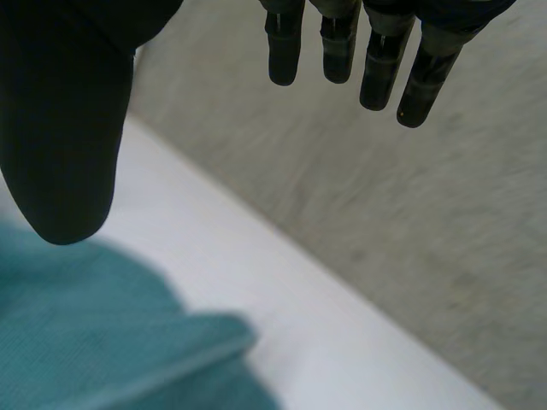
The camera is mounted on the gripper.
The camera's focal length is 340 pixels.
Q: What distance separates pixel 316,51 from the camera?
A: roughly 71.5 cm
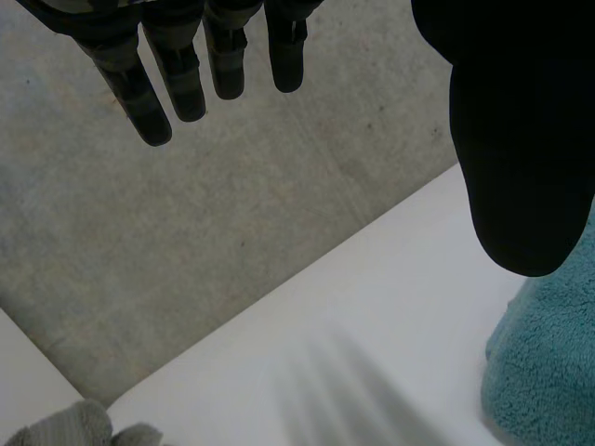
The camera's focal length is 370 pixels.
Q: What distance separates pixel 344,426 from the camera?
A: roughly 28.4 cm
